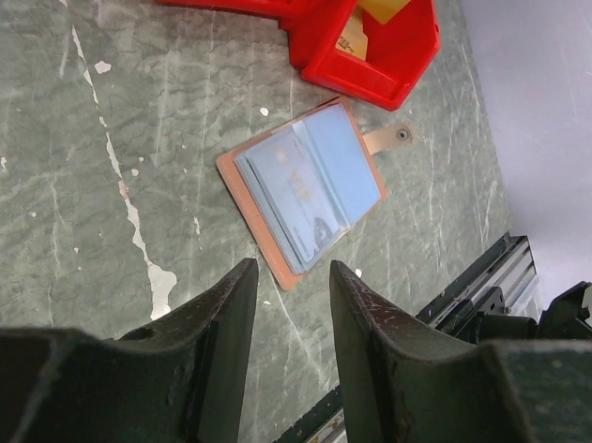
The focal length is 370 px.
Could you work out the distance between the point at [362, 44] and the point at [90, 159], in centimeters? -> 27.3
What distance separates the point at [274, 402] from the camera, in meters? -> 0.251
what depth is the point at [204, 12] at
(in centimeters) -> 25.3
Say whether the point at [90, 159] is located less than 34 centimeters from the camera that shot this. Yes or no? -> yes
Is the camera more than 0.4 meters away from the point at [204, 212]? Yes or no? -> no
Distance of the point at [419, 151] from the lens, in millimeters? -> 431
